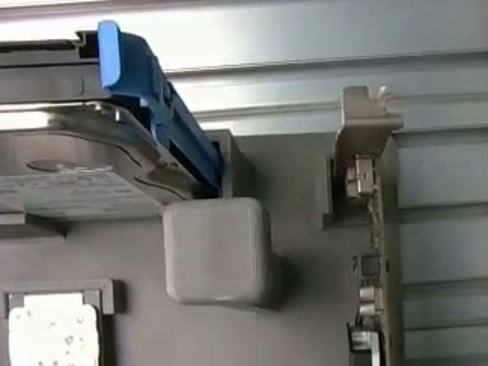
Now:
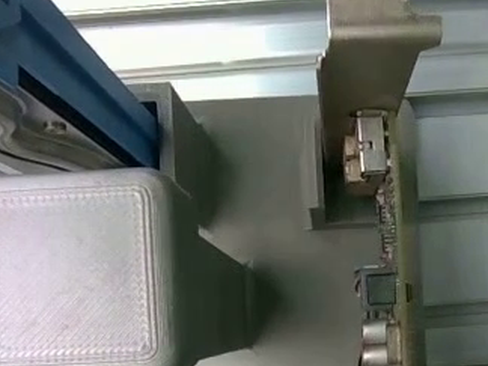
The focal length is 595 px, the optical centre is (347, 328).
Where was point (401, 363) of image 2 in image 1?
[383, 311]
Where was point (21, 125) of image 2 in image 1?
[157, 166]
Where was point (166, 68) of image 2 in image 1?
[218, 111]
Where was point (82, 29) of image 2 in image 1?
hidden
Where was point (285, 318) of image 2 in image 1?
[303, 291]
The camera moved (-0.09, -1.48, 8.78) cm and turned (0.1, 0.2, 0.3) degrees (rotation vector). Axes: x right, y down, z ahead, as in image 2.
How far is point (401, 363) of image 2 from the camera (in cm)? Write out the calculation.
Same point in image 1: (383, 311)
Lens distortion: small
Without the rotation = (383, 311) rotated by (-0.1, -0.2, -0.3) degrees = (381, 312)
Parallax in y = 312 - 363 = -51 px
Pixels from centre = 312 - 328 = -16 px
Depth = (focal length × move down - pixels from centre × move ahead) / parallax = (595 × (-1.48) - (-16) × 8.78) / (-51) = (-880.6 - (-140.48)) / (-51) = -740.12 / (-51) = 14.5 cm
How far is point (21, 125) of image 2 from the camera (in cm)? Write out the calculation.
Same point in image 1: (157, 166)
Lens distortion: small
Without the rotation = (157, 166) rotated by (-0.1, -0.2, -0.3) degrees = (154, 168)
Parallax in x = 154 - 21 = 133 px
Pixels from centre = 154 - 347 = -193 px
Depth = (focal length × move right - pixels from centre × move ahead) / parallax = (595 × (-0.09) - (-193) × 8.78) / 133 = (-53.55 - (-1694.54)) / 133 = 1640.99 / 133 = 12.3 cm
